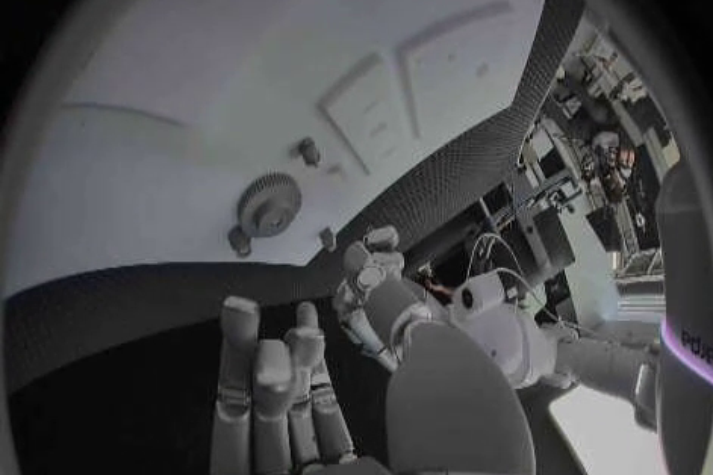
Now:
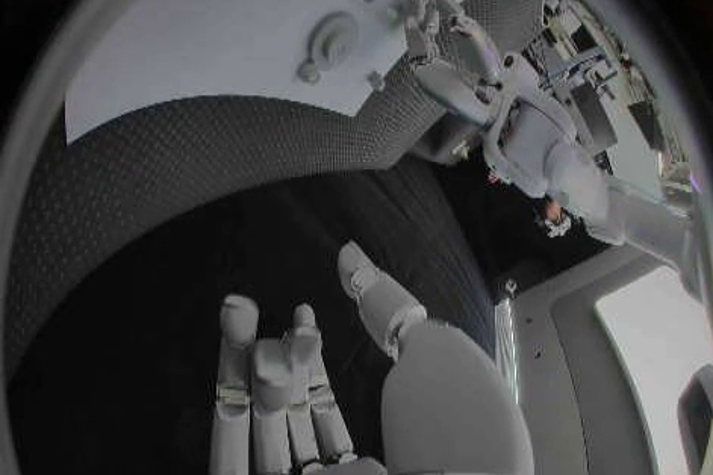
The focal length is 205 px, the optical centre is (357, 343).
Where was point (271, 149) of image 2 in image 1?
[208, 297]
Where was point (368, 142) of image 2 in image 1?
[325, 279]
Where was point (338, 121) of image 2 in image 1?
[287, 269]
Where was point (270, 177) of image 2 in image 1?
[210, 317]
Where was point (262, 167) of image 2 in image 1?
[199, 311]
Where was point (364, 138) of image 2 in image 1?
[319, 277]
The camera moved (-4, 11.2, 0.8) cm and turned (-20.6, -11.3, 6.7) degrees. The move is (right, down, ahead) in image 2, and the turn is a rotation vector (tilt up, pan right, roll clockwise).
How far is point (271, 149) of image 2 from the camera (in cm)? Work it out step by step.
In image 1: (208, 297)
Lens distortion: too large to triangulate
Estimated depth ≈ 23.0 cm
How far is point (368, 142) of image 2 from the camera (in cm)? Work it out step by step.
In image 1: (325, 279)
Lens distortion: too large to triangulate
Estimated depth ≈ 41.3 cm
